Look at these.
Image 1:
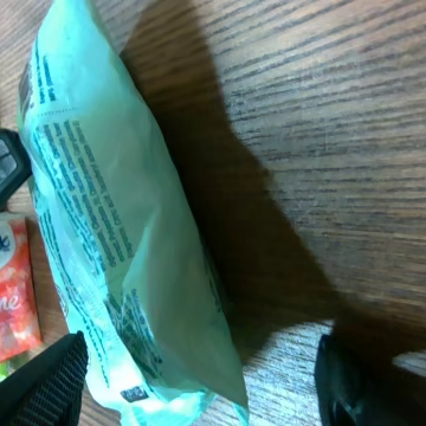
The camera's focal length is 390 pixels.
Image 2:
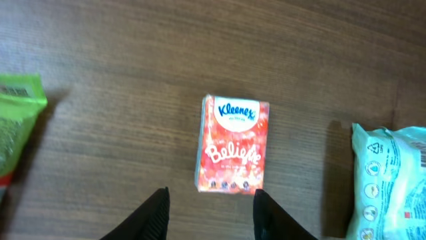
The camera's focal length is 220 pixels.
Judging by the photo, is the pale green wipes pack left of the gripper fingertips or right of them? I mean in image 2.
right
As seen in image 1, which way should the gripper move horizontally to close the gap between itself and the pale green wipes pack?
left
